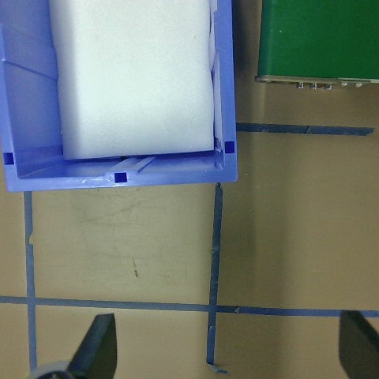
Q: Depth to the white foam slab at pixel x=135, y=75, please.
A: Estimated at 0.404 metres.
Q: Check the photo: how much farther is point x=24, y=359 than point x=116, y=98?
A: The gap is 0.102 metres.
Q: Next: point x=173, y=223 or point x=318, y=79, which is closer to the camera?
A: Point x=318, y=79 sits closer.
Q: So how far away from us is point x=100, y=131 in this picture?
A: Roughly 0.415 metres from the viewpoint.
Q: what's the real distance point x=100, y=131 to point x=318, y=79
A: Roughly 0.240 metres.
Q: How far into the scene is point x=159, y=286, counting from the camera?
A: 0.484 metres from the camera.
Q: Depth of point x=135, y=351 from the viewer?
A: Close to 0.502 metres.
